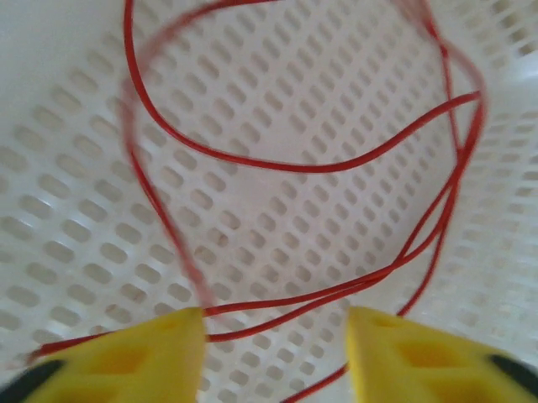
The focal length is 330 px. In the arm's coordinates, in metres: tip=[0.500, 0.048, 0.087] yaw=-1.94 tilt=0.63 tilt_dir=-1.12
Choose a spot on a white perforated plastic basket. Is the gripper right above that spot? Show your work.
White perforated plastic basket: pixel (311, 81)
Going straight down, the gripper lands at: (216, 281)
Error right in the image ≈ 0.047 m
Error up in the image ≈ 0.092 m
Image right, in the arm's axes = (cos(yaw), sin(yaw)) = (cos(-1.94), sin(-1.94)) = (-0.361, -0.933)
Image up, in the arm's axes = (-sin(yaw), cos(yaw)) = (0.933, -0.361)
Move = error right × image right + error up × image up = 0.047 × (-0.361, -0.933) + 0.092 × (0.933, -0.361) = (0.069, -0.077) m
Target = tip + move = (0.500, 0.048) + (0.069, -0.077) = (0.569, -0.029) m
Distance to move = √(0.069² + (-0.077)²) = 0.103 m
Lined up (within 0.02 m)? 0.103 ≥ 0.02, so no
